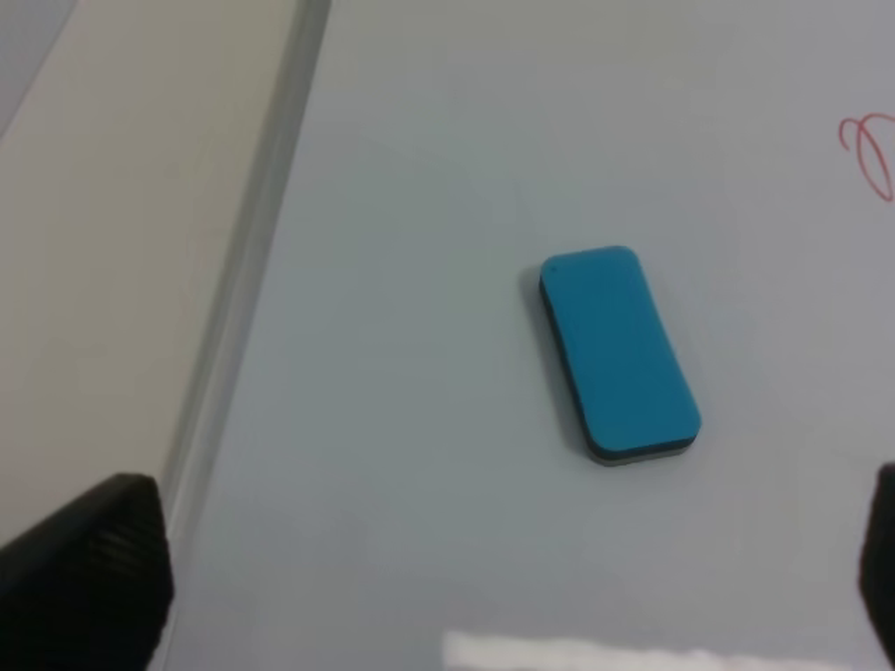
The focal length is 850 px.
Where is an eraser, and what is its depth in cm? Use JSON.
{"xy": [616, 351], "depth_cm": 39.6}
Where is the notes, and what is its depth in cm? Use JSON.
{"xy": [867, 153], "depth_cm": 47.0}
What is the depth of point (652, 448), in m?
0.378
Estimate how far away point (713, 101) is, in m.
0.490
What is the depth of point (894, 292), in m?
0.428
